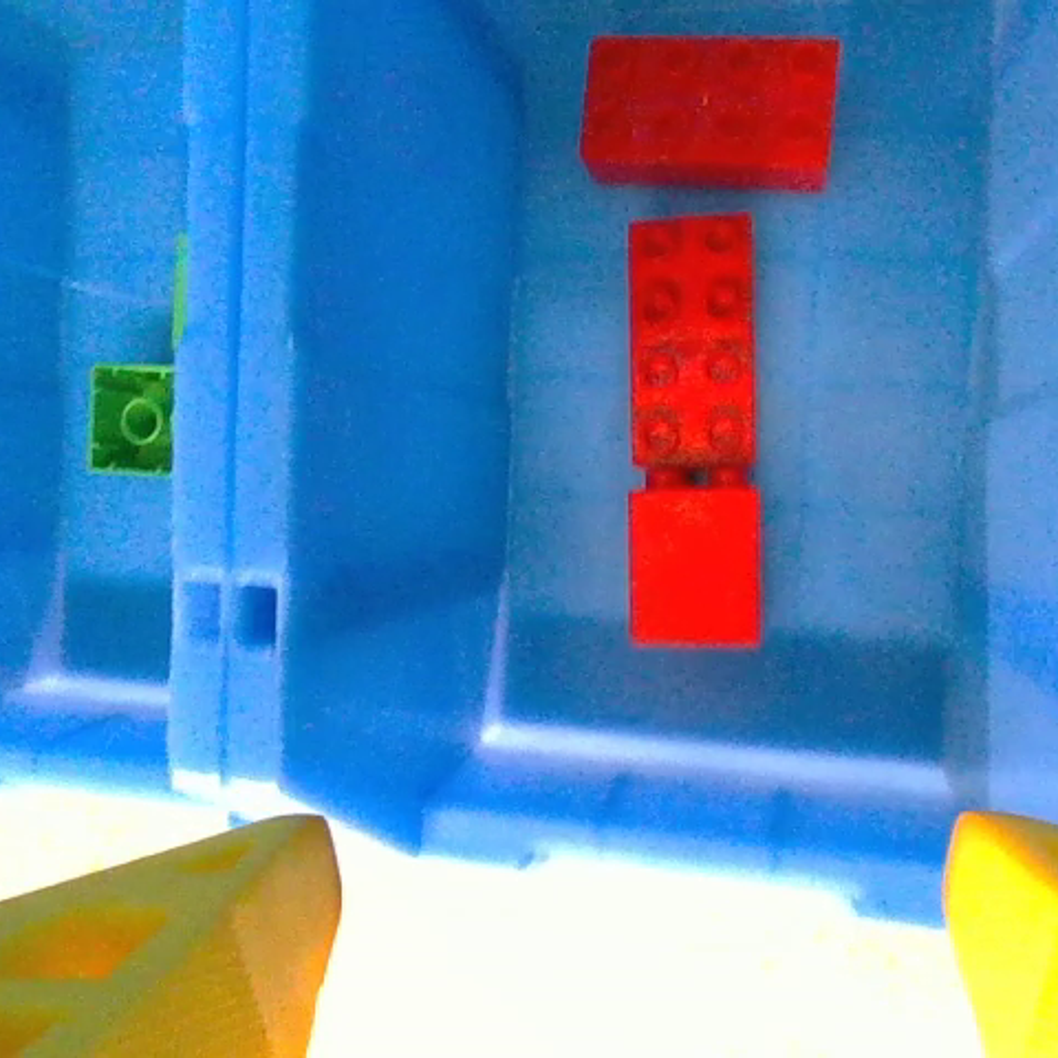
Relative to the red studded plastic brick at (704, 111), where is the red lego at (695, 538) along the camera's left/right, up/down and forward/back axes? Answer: Left 0.3 cm / down 10.8 cm / back 0.7 cm
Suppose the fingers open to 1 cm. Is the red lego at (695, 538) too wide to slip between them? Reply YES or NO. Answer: YES
